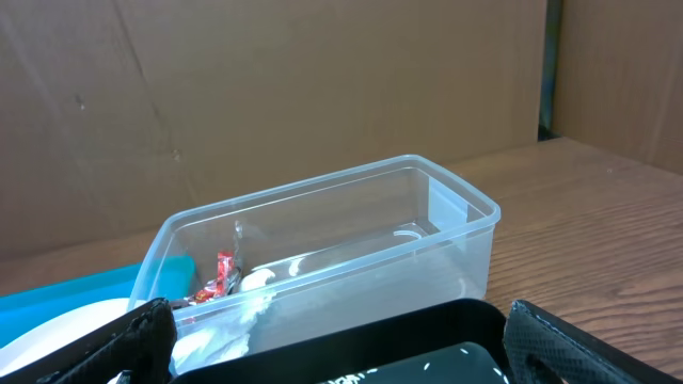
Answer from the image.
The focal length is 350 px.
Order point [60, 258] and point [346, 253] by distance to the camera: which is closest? Point [346, 253].
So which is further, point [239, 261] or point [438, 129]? Point [438, 129].
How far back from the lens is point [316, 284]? 10.5 inches.
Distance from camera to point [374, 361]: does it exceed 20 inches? No.
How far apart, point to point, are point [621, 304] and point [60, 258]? 29.9 inches.
